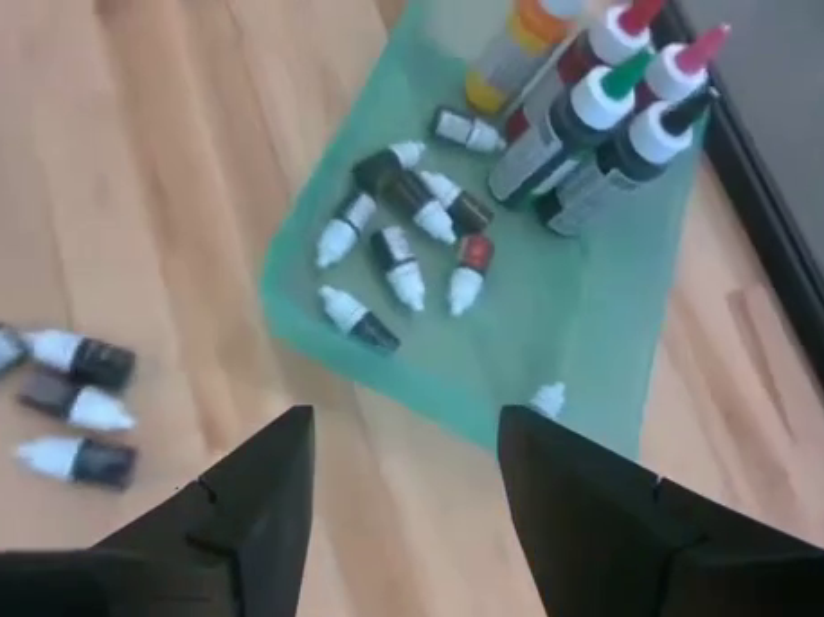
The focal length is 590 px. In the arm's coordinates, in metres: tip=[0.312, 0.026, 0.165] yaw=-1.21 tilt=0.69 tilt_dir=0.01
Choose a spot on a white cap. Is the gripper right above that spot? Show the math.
White cap: pixel (49, 456)
Going straight down, the gripper lands at: (267, 467)
Error right in the image ≈ -0.093 m
Error up in the image ≈ 0.002 m
Image right, in the arm's axes = (cos(yaw), sin(yaw)) = (cos(-1.21), sin(-1.21)) = (0.353, -0.936)
Image up, in the arm's axes = (-sin(yaw), cos(yaw)) = (0.936, 0.353)
Move = error right × image right + error up × image up = -0.093 × (0.353, -0.936) + 0.002 × (0.936, 0.353) = (-0.031, 0.088) m
Goal = tip + move = (0.312, 0.026) + (-0.031, 0.088) = (0.281, 0.114) m
Length of the move = √((-0.031)² + 0.088²) = 0.093 m
Lined up (within 0.02 m)? 0.093 ≥ 0.02, so no
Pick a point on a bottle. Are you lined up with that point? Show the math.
Bottle: pixel (520, 47)
Going straight down, the gripper lands at: (267, 467)
Error right in the image ≈ 0.125 m
Error up in the image ≈ 0.231 m
Image right, in the arm's axes = (cos(yaw), sin(yaw)) = (cos(-1.21), sin(-1.21)) = (0.353, -0.936)
Image up, in the arm's axes = (-sin(yaw), cos(yaw)) = (0.936, 0.353)
Move = error right × image right + error up × image up = 0.125 × (0.353, -0.936) + 0.231 × (0.936, 0.353) = (0.260, -0.035) m
Goal = tip + move = (0.312, 0.026) + (0.260, -0.035) = (0.572, -0.009) m
Length of the move = √(0.260² + (-0.035)²) = 0.262 m
Lined up (within 0.02 m)? 0.262 ≥ 0.02, so no
